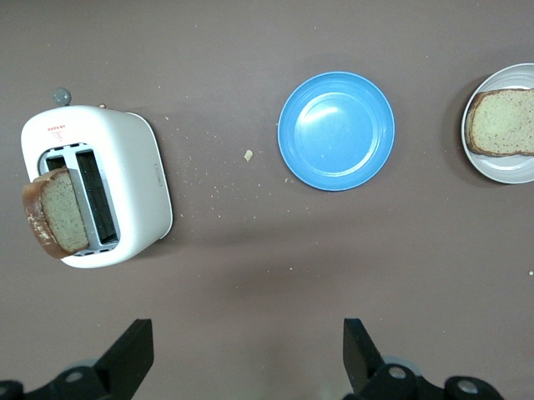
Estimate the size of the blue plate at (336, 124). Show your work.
Actual size ≈ 20.0 cm
Endpoints: (336, 72), (336, 190)
Size in the image = 190 − 72 = 118 px
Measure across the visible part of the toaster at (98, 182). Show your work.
Actual size ≈ 21.4 cm
Endpoints: (77, 105), (120, 260)
Size in the image = √((120 − 77)² + (260 − 105)²) = 161 px
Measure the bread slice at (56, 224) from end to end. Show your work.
Actual size ≈ 10.2 cm
Endpoints: (42, 175), (65, 256)
Size in the image = √((65 − 42)² + (256 − 175)²) = 84 px
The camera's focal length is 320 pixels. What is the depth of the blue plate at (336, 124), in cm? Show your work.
Distance from the camera = focal length × actual size / size in the image = 320 × 20.0 / 118 = 54.2 cm
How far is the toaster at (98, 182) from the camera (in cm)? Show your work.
Distance from the camera = focal length × actual size / size in the image = 320 × 21.4 / 161 = 42.5 cm
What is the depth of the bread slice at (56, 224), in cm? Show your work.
Distance from the camera = focal length × actual size / size in the image = 320 × 10.2 / 84 = 38.9 cm
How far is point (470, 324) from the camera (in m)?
0.627
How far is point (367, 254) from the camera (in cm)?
60.8
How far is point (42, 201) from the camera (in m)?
0.370
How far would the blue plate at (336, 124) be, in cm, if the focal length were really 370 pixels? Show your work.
Distance from the camera = focal length × actual size / size in the image = 370 × 20.0 / 118 = 62.7 cm
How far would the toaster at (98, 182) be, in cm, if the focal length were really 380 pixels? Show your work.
Distance from the camera = focal length × actual size / size in the image = 380 × 21.4 / 161 = 50.5 cm
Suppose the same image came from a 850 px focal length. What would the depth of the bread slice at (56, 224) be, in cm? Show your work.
Distance from the camera = focal length × actual size / size in the image = 850 × 10.2 / 84 = 103.2 cm
